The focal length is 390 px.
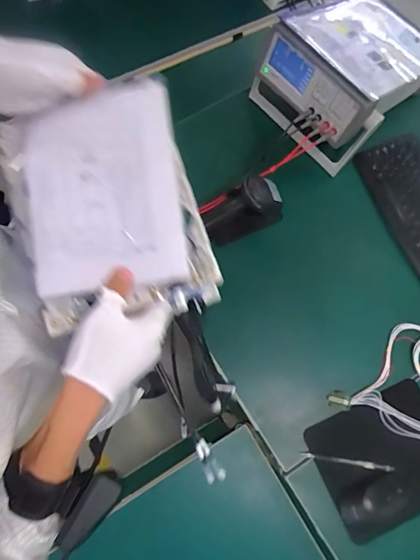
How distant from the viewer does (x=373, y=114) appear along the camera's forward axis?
0.69 metres

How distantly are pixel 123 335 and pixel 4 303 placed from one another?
0.372 ft

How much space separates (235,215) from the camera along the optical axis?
2.374 ft

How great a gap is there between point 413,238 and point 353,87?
0.31 meters

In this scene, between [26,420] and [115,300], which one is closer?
[115,300]

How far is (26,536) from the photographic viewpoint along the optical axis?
333mm

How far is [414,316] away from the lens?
731 mm

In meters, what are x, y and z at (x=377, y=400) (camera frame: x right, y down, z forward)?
(0.301, 0.217, 0.697)

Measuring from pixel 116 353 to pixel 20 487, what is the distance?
14.5cm

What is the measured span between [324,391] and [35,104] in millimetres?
629

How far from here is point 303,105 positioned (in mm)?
732

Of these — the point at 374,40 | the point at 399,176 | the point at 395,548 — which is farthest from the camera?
the point at 399,176

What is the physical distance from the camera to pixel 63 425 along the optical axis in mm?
324

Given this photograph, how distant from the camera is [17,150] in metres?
0.41

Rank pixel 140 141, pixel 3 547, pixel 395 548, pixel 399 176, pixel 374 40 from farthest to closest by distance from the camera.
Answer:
pixel 399 176
pixel 374 40
pixel 395 548
pixel 140 141
pixel 3 547

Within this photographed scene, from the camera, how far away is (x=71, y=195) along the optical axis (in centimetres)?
39.1

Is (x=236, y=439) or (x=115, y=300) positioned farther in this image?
(x=236, y=439)

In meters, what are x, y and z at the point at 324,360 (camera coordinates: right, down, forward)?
(0.216, 0.151, 0.734)

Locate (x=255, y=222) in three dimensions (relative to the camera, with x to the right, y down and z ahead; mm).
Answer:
(85, -109, 727)

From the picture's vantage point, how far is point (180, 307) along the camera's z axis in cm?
38.5

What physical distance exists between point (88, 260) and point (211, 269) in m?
0.12

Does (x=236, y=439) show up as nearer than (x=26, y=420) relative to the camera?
No

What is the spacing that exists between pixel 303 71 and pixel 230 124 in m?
0.20
